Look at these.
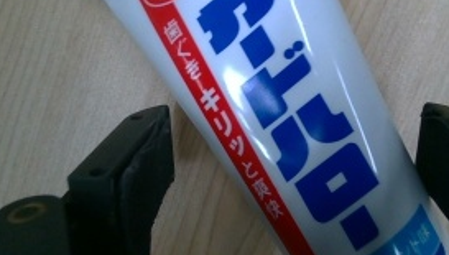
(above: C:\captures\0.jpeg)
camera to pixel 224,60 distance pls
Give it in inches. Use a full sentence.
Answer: The camera sees pixel 224,60 at a depth of 3.4 inches.
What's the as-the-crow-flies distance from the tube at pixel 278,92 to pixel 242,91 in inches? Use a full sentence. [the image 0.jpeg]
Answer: The estimated distance from pixel 242,91 to the tube at pixel 278,92 is 0.3 inches.
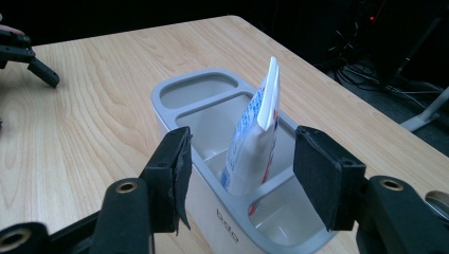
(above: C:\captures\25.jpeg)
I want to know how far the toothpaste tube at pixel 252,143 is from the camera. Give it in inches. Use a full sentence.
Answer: The depth of the toothpaste tube at pixel 252,143 is 4.4 inches.
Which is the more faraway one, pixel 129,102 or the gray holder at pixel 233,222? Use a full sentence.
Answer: In terms of distance to the camera, between pixel 129,102 and the gray holder at pixel 233,222 the larger belongs to pixel 129,102.
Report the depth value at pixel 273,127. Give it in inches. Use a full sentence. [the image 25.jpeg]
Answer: The z-distance from the camera to pixel 273,127 is 4.3 inches.
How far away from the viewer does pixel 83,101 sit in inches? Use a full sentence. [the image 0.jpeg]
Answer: The depth at pixel 83,101 is 4.5 inches.
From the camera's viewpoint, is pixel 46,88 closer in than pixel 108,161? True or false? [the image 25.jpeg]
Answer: false
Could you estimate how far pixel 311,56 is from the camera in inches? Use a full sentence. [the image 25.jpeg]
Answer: From where the picture was taken, pixel 311,56 is about 60.0 inches away.
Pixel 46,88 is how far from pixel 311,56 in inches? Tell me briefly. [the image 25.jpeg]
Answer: Straight-line distance, pixel 311,56 to pixel 46,88: 59.7 inches.
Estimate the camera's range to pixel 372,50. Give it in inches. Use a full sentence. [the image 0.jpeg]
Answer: Pixel 372,50 lies at roughly 4.2 inches from the camera.
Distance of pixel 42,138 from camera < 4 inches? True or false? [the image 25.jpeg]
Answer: false
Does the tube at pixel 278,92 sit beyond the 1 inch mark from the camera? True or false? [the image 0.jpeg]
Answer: true
